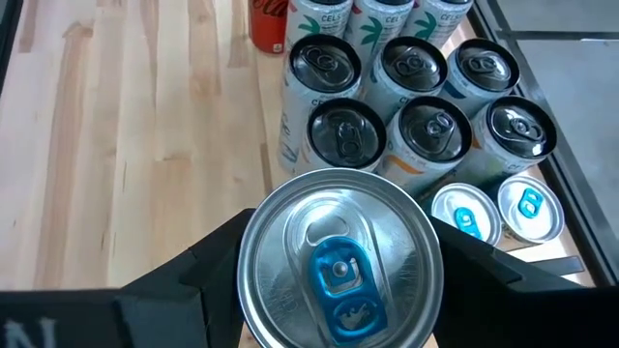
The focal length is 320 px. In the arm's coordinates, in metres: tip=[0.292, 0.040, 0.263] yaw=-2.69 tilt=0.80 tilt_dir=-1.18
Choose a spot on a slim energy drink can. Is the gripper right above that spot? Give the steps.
Slim energy drink can: at (338, 261)
Spot straight below the gripper: (336, 226)
Error right in the picture ≈ -0.005 m
Error up in the picture ≈ -0.017 m
Picture right, in the arm's axes = (cos(yaw), sin(yaw)) = (cos(-2.69), sin(-2.69)) = (-0.900, -0.436)
Picture up, in the arm's axes = (-sin(yaw), cos(yaw)) = (0.436, -0.900)
Move = error right × picture right + error up × picture up = -0.005 × (-0.900, -0.436) + (-0.017) × (0.436, -0.900) = (-0.003, 0.017) m
Target = tip + move = (0.292, 0.040) + (-0.003, 0.017) = (0.289, 0.057) m
Distance to move = √((-0.003)² + 0.017²) = 0.017 m
Lined up (within 0.02 m)? 0.017 < 0.02, so yes
